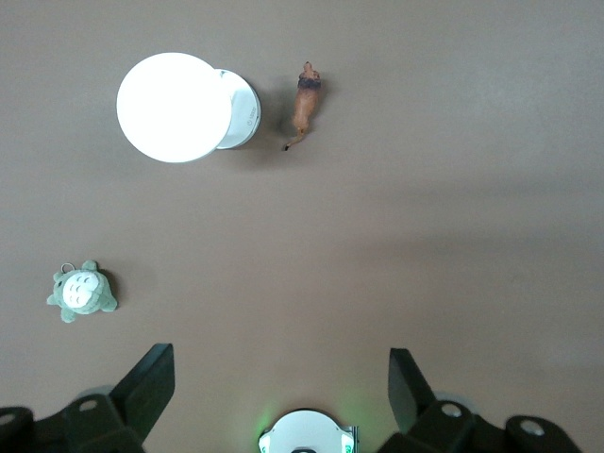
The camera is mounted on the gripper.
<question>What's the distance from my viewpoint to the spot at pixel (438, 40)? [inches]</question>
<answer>21.8 in</answer>
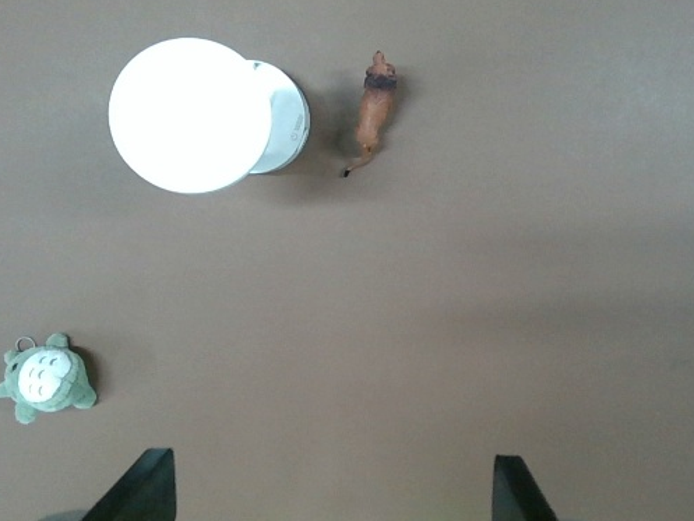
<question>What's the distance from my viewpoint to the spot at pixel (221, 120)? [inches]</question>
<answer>15.8 in</answer>
